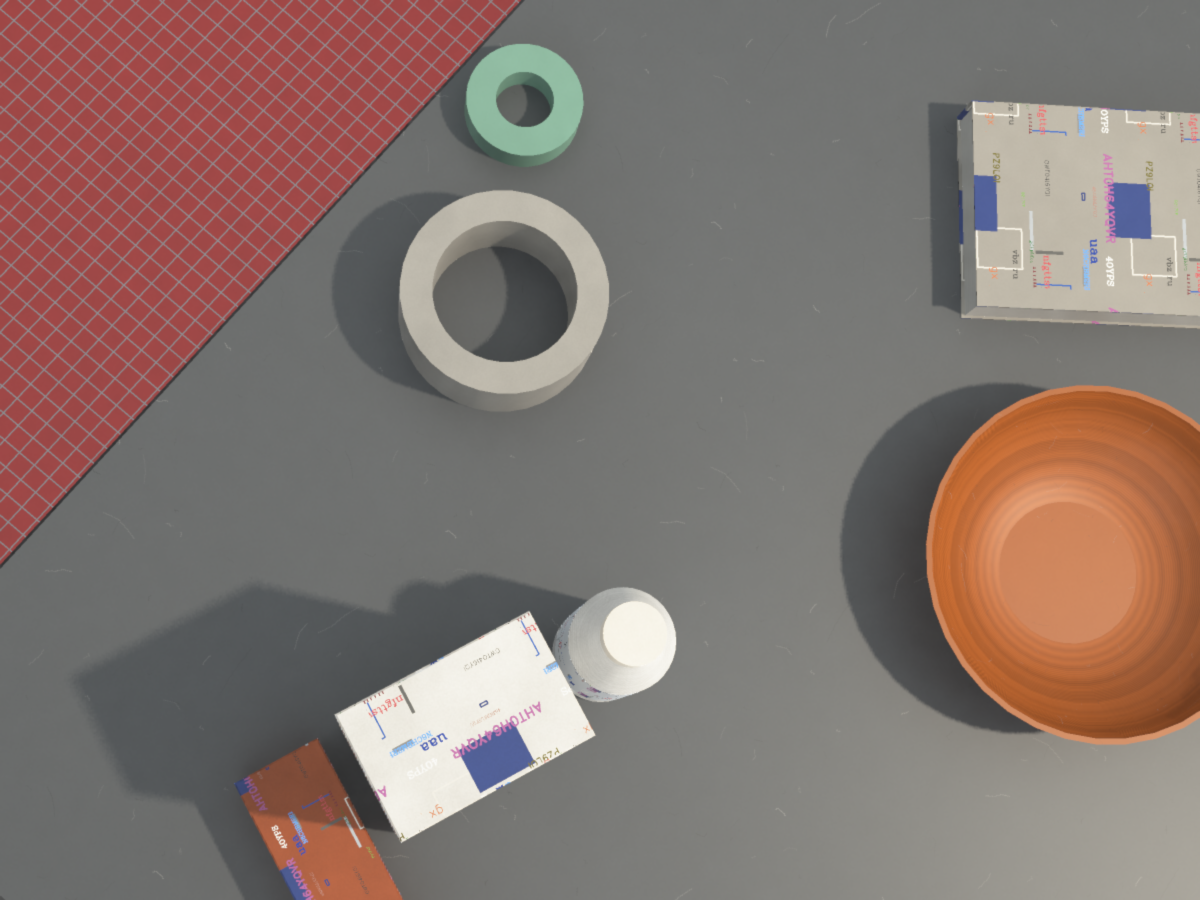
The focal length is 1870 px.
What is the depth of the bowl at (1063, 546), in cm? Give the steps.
Real size: about 18.5 cm
Edge pixels: (1063, 388), (1063, 737)
Apparent size = 737 - 388 = 349 px
Depth = focal length * real size / apparent size = 1870 * 18.5 / 349 = 99.1 cm
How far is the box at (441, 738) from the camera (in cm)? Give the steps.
Real size: about 9.5 cm
Edge pixels: (367, 778), (562, 674)
Apparent size = sqrt((562 - 367)^2 + (778 - 674)^2) = 221 px
Depth = focal length * real size / apparent size = 1870 * 9.5 / 221 = 80.4 cm
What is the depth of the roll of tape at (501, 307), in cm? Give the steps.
Real size: about 11.6 cm
Edge pixels: (485, 409), (521, 192)
Apparent size = sqrt((521 - 485)^2 + (409 - 192)^2) = 220 px
Depth = focal length * real size / apparent size = 1870 * 11.6 / 220 = 98.6 cm
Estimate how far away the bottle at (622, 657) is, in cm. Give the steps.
Real size: about 5.0 cm
Edge pixels: (591, 598), (640, 690)
Apparent size = sqrt((640 - 591)^2 + (690 - 598)^2) = 104 px
Depth = focal length * real size / apparent size = 1870 * 5.0 / 104 = 89.9 cm
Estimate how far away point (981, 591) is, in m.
1.024
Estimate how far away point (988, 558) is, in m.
1.028
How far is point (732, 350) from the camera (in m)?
1.036
